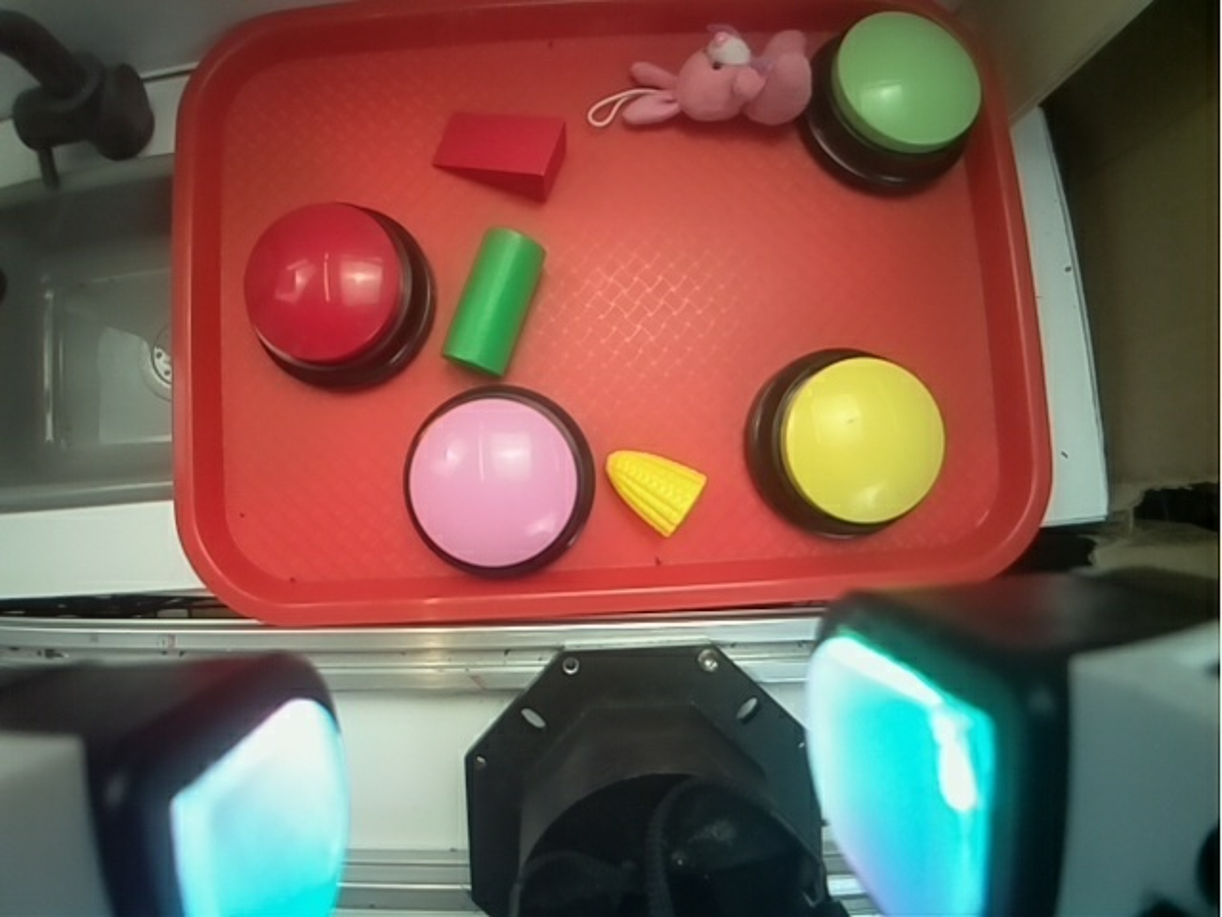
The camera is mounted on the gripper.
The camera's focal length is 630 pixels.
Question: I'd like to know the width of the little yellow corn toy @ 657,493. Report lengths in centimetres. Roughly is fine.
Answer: 3cm

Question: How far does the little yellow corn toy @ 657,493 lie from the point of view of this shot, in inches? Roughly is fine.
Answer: 12in

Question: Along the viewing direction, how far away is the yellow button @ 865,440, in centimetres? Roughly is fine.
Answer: 28cm

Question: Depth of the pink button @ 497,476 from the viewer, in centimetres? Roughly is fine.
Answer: 27cm

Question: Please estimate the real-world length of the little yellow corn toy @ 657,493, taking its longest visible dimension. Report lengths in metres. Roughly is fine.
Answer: 0.05m

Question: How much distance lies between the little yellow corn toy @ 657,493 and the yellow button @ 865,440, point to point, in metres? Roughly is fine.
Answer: 0.10m

